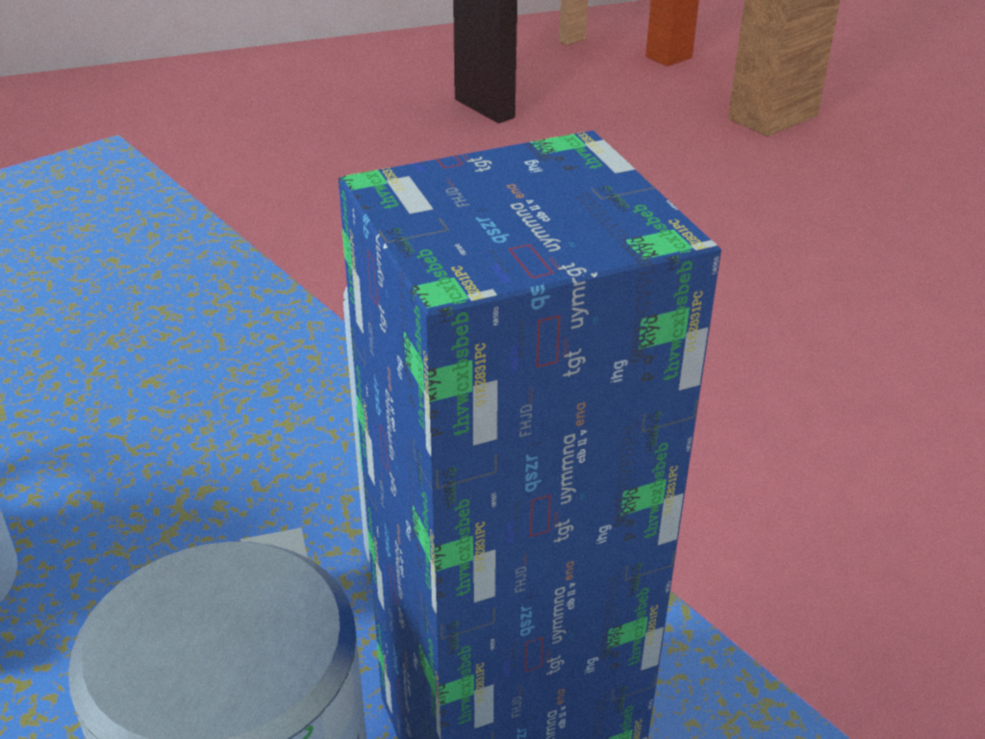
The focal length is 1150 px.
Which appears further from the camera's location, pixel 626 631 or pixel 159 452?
pixel 159 452

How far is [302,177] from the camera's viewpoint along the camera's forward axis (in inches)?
99.88

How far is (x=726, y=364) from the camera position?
2009 mm

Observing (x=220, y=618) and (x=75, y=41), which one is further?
(x=75, y=41)

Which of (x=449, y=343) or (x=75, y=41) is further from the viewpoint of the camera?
(x=75, y=41)

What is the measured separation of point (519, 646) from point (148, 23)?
2991mm

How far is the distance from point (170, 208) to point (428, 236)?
472mm

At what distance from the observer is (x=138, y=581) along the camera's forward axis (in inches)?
12.38

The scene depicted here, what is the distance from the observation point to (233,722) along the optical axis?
0.916ft

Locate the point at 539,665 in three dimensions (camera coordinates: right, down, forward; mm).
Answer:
(13, 84, 328)

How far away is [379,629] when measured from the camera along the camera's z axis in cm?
38.5

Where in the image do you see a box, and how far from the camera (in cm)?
(523, 432), 27.1 cm

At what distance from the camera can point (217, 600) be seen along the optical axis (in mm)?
309

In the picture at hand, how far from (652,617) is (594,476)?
0.07m

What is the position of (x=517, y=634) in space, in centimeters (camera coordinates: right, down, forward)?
(0.7, 7.3, 31.6)

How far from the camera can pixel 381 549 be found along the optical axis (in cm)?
34.8

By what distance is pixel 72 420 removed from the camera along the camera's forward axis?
53.8cm

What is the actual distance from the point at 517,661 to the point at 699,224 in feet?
7.03
